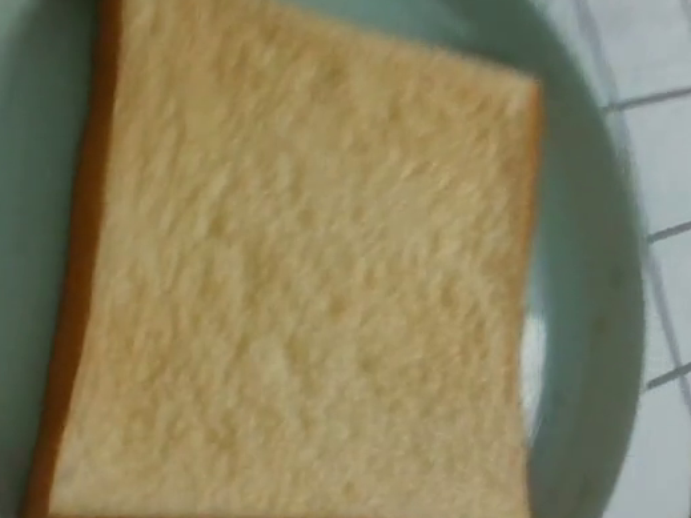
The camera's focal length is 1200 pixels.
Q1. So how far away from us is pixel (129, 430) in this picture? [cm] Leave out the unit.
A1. 22.5

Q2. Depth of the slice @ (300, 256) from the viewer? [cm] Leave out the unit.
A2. 25.1

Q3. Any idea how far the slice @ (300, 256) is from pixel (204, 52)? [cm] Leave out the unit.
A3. 4.6

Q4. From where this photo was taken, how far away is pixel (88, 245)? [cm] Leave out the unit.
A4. 23.3

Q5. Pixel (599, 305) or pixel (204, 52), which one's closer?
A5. pixel (204, 52)

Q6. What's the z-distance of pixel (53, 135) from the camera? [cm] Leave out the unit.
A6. 24.3

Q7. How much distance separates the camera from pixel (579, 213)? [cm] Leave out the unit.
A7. 31.8

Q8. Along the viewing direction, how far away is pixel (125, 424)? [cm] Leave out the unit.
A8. 22.4

